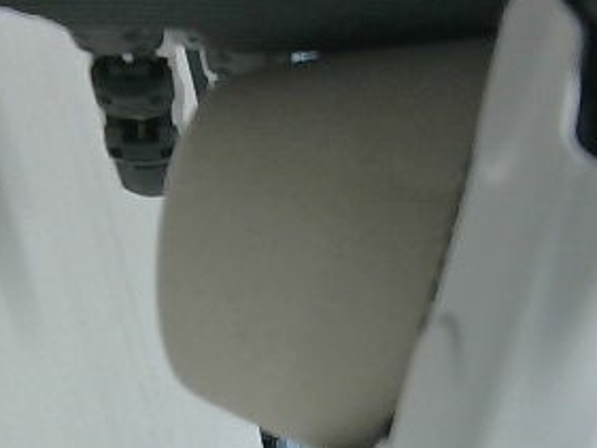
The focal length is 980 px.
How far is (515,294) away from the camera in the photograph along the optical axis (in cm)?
7.9

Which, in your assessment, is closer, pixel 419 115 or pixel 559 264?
pixel 559 264

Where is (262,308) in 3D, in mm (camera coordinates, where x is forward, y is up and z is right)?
(105, -9, -4)

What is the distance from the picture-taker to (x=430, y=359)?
0.086 metres

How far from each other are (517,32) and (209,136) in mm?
41

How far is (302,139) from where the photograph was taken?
104mm

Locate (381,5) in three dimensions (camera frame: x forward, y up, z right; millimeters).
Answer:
(91, 20, 7)

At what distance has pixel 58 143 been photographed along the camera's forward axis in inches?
13.57

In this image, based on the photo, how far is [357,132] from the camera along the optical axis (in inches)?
4.03

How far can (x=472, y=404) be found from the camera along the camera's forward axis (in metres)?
0.082

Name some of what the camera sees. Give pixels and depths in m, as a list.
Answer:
- cup wall (298, 264): 0.102 m

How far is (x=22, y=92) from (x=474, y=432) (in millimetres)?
270

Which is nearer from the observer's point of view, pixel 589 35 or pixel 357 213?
pixel 589 35

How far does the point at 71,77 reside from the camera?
1.168 feet

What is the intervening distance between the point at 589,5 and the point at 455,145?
26 mm

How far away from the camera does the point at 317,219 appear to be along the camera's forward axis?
4.01 inches

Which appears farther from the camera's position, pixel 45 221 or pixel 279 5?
pixel 45 221

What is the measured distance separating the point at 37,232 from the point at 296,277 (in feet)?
0.789
